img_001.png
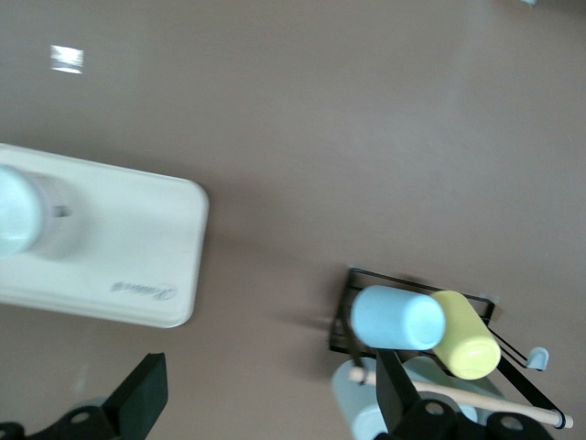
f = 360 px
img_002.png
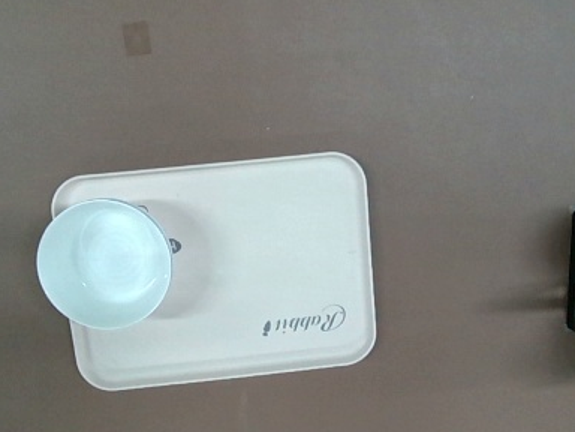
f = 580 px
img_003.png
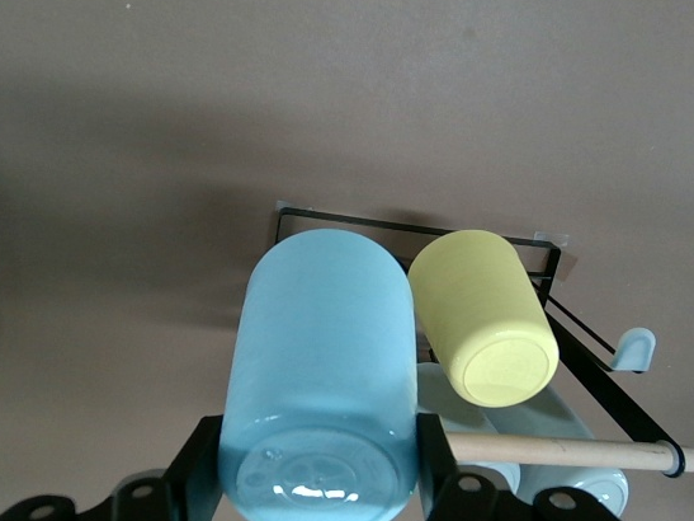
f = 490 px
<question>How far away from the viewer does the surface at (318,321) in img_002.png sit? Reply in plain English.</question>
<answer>Relative to the camera, the surface at (318,321) in img_002.png sits at a depth of 23.5 in.</answer>
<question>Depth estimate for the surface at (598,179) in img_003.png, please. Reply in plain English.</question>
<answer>Relative to the camera, the surface at (598,179) in img_003.png sits at a depth of 15.4 in.</answer>
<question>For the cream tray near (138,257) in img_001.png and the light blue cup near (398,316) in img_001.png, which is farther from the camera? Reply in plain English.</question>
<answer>Of the cream tray near (138,257) in img_001.png and the light blue cup near (398,316) in img_001.png, the more distant from the viewpoint is the cream tray.</answer>
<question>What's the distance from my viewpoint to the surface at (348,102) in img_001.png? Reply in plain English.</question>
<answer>The estimated depth of the surface at (348,102) in img_001.png from the camera is 18.8 in.</answer>
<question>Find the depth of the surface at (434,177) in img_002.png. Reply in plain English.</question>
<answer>The camera sees the surface at (434,177) in img_002.png at a depth of 23.0 in.</answer>
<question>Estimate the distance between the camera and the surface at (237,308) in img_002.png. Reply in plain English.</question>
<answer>The distance from the camera to the surface at (237,308) in img_002.png comes out to 23.3 in.</answer>
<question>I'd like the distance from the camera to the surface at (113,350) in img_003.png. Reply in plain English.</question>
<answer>The distance from the camera to the surface at (113,350) in img_003.png comes out to 15.6 in.</answer>
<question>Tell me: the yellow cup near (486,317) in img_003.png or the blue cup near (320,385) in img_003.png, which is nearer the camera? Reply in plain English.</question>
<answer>Looking at the yellow cup near (486,317) in img_003.png and the blue cup near (320,385) in img_003.png, what sits nearer the lens is the blue cup.</answer>
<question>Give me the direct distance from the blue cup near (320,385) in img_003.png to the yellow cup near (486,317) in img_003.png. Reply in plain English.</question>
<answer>A string stretched from the blue cup near (320,385) in img_003.png to the yellow cup near (486,317) in img_003.png would measure 5.2 in.</answer>
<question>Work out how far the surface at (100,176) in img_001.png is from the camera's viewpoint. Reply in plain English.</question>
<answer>The surface at (100,176) in img_001.png is at a depth of 19.0 in.</answer>
